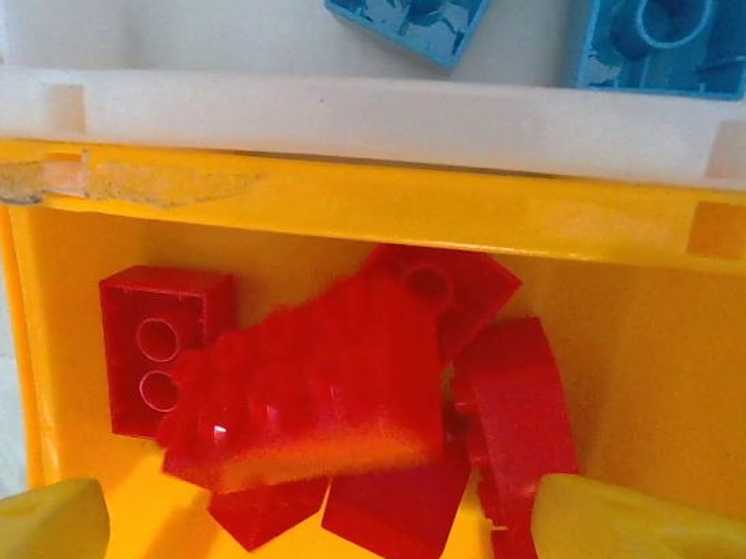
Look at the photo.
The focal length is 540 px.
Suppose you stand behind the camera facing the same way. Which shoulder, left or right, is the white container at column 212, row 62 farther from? right
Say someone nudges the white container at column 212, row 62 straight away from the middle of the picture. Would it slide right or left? left
